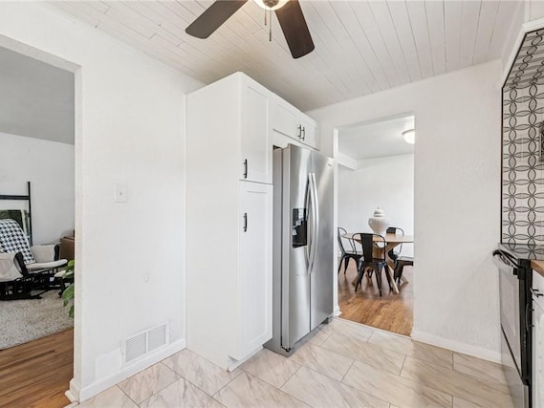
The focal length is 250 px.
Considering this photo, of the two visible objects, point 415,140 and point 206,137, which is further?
point 415,140

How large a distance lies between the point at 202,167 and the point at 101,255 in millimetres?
984

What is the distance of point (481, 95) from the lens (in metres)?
2.23

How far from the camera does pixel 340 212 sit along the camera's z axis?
23.8 feet

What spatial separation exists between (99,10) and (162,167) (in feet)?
3.53

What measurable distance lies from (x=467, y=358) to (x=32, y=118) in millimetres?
5786

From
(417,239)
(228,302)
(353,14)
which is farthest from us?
(417,239)

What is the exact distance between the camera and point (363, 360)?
6.90 ft

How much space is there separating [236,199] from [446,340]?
2.26 m

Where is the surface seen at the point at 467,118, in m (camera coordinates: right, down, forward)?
(1.71, -0.76, 2.28)

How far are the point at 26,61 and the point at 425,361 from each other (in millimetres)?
4215

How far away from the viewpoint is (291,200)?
220cm

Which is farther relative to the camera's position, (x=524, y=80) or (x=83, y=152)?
(x=524, y=80)

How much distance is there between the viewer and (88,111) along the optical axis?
1676mm

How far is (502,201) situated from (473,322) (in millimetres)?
1058

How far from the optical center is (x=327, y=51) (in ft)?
6.57

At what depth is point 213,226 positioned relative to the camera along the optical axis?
208 cm

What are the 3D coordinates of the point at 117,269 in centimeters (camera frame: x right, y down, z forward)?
(-113, 48, 182)

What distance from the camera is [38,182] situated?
455cm

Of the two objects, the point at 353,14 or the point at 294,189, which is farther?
the point at 294,189

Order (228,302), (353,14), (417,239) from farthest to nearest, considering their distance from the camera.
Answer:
(417,239) > (228,302) > (353,14)

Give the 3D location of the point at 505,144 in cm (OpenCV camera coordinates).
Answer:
(192, -49, 215)

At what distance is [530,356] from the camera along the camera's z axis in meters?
1.30
